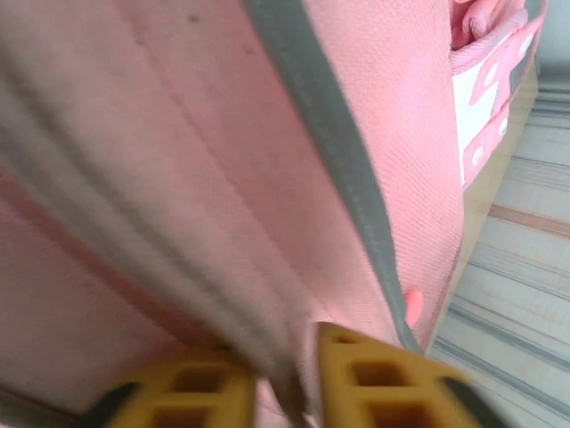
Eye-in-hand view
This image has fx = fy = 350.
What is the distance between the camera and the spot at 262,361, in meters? 0.068
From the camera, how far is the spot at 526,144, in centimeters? 69.9
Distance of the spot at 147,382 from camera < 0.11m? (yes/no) Yes
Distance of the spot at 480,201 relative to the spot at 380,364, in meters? 0.635
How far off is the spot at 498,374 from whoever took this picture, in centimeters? 64.6
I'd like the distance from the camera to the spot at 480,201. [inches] 24.0
